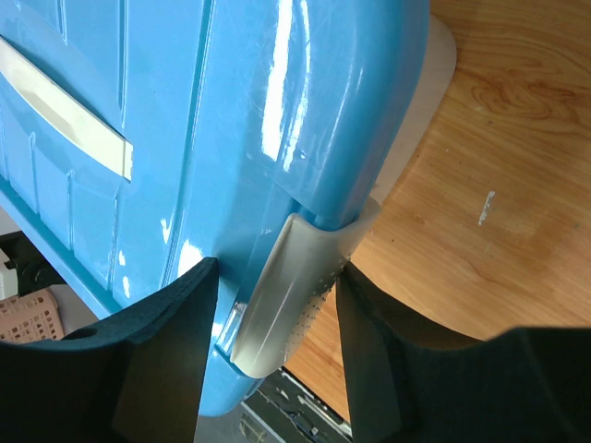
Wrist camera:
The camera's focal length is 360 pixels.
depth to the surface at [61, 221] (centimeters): 22.9
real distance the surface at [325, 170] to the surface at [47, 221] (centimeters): 22.9
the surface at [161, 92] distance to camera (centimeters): 13.1
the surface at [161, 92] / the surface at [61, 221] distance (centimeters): 14.8
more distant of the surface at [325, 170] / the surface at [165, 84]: surface at [165, 84]
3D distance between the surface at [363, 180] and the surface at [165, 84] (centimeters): 8.0
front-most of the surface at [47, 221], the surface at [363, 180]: surface at [363, 180]
